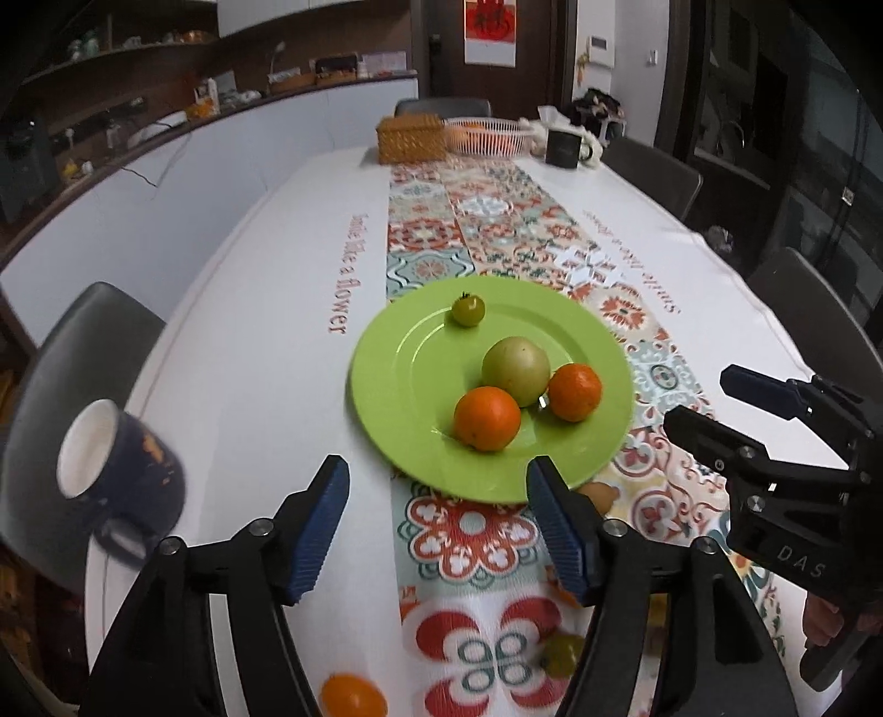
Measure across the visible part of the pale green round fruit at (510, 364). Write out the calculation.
True size ≈ 4.7 cm
Edge pixels: (487, 352), (546, 385)
Size in pixels = √((546 - 487)² + (385 - 352)²) = 68 px
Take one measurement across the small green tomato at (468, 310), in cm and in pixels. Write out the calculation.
True size ≈ 3.0 cm
Edge pixels: (457, 323), (480, 297)
Size in pixels = √((480 - 457)² + (323 - 297)²) = 35 px
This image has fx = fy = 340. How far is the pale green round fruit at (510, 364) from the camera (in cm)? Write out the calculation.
Distance from the camera = focal length · true size / size in pixels = 340 · 4.7 / 68 = 23.5 cm
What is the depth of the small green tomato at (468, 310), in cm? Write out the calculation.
Distance from the camera = focal length · true size / size in pixels = 340 · 3.0 / 35 = 29.1 cm
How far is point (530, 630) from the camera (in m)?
0.149
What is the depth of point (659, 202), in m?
0.589
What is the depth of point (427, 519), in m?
0.197
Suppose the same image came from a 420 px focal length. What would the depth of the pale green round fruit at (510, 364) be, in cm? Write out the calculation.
Distance from the camera = focal length · true size / size in pixels = 420 · 4.7 / 68 = 29.0 cm
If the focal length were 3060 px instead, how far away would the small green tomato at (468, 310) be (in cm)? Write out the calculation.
Distance from the camera = focal length · true size / size in pixels = 3060 · 3.0 / 35 = 262.3 cm
